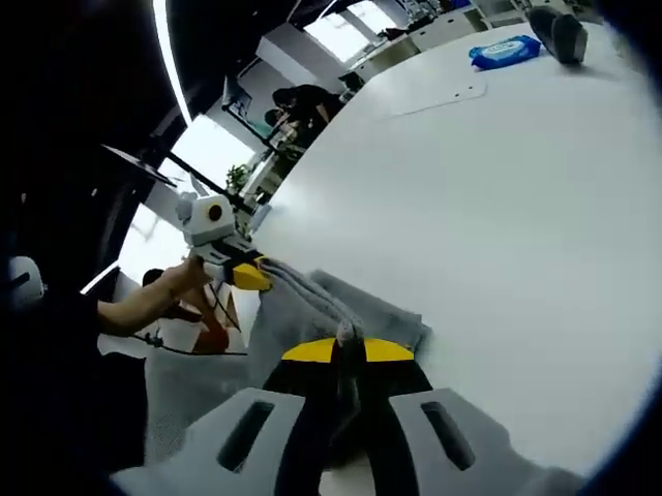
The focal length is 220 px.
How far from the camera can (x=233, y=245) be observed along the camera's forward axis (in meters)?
0.287

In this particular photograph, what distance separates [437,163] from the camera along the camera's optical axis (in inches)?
9.86

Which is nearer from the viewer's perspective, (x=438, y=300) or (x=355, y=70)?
(x=438, y=300)

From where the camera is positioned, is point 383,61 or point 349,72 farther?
point 349,72

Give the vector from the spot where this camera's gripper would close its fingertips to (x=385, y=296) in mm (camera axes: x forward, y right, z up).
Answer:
(80, 30, 1)

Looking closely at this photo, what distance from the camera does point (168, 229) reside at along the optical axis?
3.347m

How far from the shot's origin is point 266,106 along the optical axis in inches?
146.19

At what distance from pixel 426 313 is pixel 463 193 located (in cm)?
12.7

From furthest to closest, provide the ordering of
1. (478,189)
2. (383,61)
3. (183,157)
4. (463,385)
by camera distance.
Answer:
(183,157) → (383,61) → (478,189) → (463,385)

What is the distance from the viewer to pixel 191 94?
2.539 metres

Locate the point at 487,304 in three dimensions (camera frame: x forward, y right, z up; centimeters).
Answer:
(13.1, 10.7, -4.7)

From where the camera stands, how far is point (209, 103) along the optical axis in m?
3.262

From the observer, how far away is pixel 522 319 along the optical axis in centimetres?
10.4

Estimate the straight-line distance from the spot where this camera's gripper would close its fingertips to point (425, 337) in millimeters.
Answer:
65

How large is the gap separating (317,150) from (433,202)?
2.044ft

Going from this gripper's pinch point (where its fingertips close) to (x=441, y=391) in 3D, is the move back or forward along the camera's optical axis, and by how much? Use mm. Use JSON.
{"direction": "back", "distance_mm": 74}

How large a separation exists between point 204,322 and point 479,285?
3.700 ft

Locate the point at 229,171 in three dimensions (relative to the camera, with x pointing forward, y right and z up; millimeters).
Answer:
(2741, -1651, 1010)

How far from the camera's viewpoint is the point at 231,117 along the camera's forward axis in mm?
3576

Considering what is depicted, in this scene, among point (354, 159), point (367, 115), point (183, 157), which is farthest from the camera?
point (183, 157)

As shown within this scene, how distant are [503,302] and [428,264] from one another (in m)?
0.081

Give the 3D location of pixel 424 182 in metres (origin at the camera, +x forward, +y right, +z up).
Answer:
(0.251, 0.101, 0.072)

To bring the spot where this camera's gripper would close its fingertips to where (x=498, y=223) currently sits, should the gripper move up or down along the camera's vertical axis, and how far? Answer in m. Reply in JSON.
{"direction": "up", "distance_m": 0.070}

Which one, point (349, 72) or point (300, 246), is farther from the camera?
point (349, 72)

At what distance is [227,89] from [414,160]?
1963 mm

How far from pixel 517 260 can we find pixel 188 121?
460.2cm

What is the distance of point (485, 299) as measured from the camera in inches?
5.29
